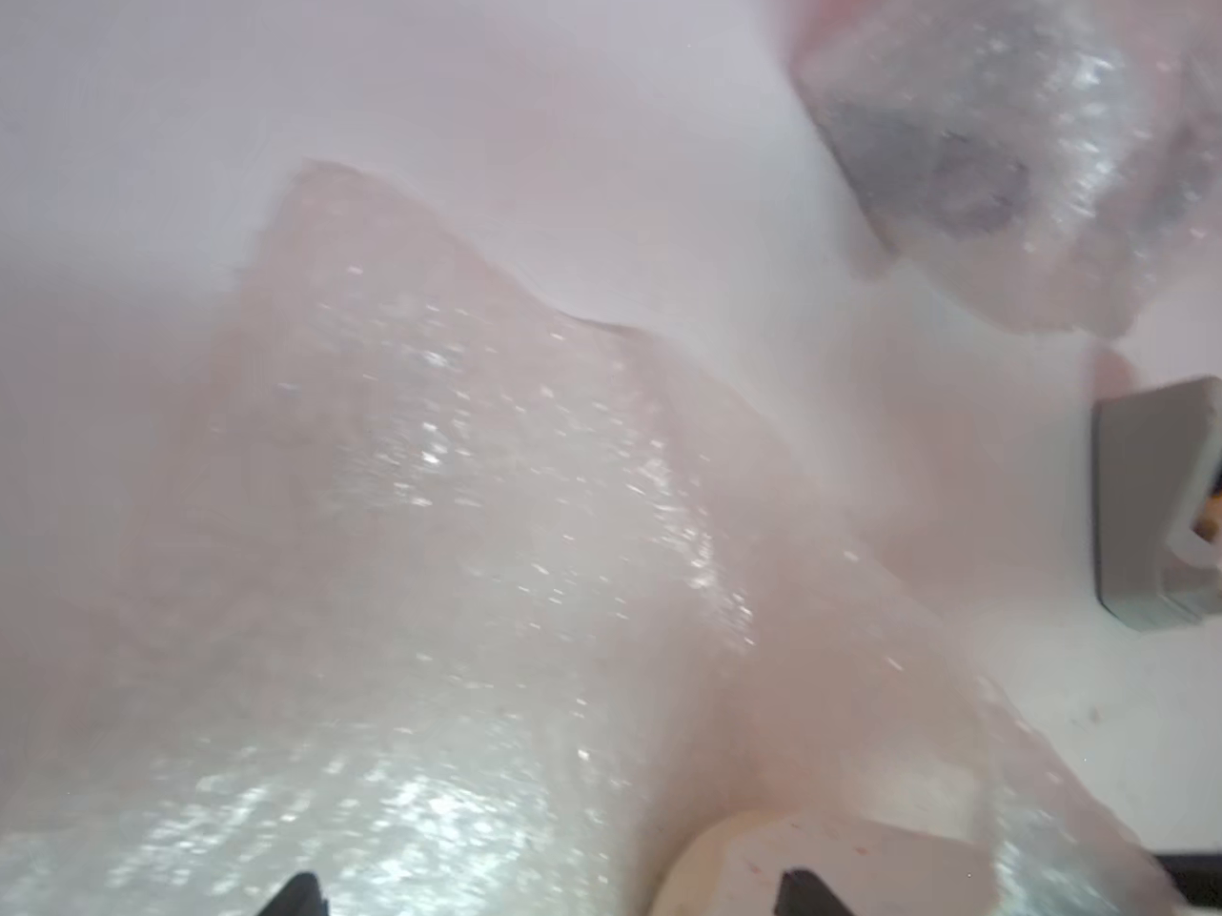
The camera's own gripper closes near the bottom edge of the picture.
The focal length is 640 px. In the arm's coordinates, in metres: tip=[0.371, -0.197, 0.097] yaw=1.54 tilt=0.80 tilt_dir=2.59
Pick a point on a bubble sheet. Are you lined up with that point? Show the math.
Bubble sheet: pixel (504, 623)
Where the gripper would land if lowered vertically: (406, 820)
Gap right in the image ≈ 0.025 m
Gap up in the image ≈ 0.048 m
Image right, in the arm's axes = (cos(yaw), sin(yaw)) = (cos(1.54), sin(1.54)) = (0.031, 1.000)
Image up, in the arm's axes = (-sin(yaw), cos(yaw)) = (-1.000, 0.031)
Move = gap right × image right + gap up × image up = 0.025 × (0.031, 1.000) + 0.048 × (-1.000, 0.031) = (-0.047, 0.026) m
New position = tip + move = (0.371, -0.197) + (-0.047, 0.026) = (0.324, -0.171) m
Distance to move = √((-0.047)² + 0.026²) = 0.054 m
Lined up (within 0.02 m)? 0.054 ≥ 0.02, so no
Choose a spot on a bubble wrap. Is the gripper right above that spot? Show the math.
Bubble wrap: pixel (1057, 132)
Where the gripper would land if lowered vertically: (406, 820)
Gap right in the image ≈ 0.189 m
Gap up in the image ≈ 0.203 m
Image right, in the arm's axes = (cos(yaw), sin(yaw)) = (cos(1.54), sin(1.54)) = (0.031, 1.000)
Image up, in the arm's axes = (-sin(yaw), cos(yaw)) = (-1.000, 0.031)
Move = gap right × image right + gap up × image up = 0.189 × (0.031, 1.000) + 0.203 × (-1.000, 0.031) = (-0.197, 0.195) m
New position = tip + move = (0.371, -0.197) + (-0.197, 0.195) = (0.174, -0.002) m
Distance to move = √((-0.197)² + 0.195²) = 0.277 m
Lined up (within 0.02 m)? 0.277 ≥ 0.02, so no
